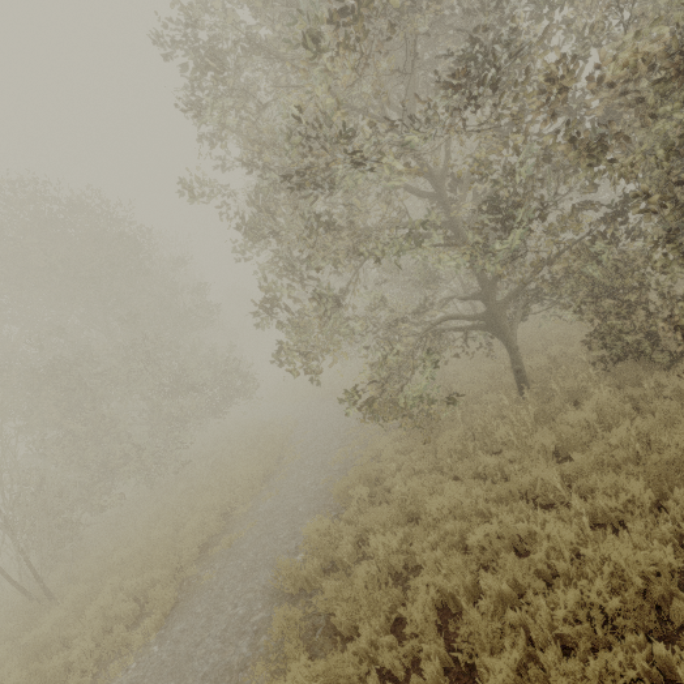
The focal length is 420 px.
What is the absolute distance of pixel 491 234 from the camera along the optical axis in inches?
441

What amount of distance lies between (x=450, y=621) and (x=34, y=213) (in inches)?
838

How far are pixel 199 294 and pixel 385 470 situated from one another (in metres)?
17.1

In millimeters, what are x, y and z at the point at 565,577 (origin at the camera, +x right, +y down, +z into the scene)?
(2559, 2713, 4747)

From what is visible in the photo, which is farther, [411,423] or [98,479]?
[98,479]

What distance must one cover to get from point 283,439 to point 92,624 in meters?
9.49

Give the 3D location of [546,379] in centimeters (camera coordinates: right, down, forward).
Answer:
(498, 94, 1029)

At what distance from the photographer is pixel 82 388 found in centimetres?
1474

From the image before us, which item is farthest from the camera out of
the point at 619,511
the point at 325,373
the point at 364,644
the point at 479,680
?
the point at 325,373

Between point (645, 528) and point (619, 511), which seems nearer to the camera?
point (645, 528)

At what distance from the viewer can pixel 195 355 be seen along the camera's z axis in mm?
22673

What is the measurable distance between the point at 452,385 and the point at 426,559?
7310 mm

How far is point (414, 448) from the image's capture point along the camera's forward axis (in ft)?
31.7

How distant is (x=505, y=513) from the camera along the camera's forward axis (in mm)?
6235

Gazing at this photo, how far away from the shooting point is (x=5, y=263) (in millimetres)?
16880

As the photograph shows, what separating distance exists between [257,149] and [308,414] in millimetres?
14810

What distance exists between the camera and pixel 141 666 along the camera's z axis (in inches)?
269

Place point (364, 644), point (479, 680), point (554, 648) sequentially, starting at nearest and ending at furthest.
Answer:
point (554, 648) → point (479, 680) → point (364, 644)

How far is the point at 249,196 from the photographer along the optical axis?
9.48 meters

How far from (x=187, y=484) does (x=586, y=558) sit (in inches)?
576

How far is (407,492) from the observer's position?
781 centimetres

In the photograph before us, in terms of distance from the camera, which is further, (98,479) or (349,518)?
(98,479)

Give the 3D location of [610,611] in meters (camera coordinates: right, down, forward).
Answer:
(2.54, 2.56, 3.92)
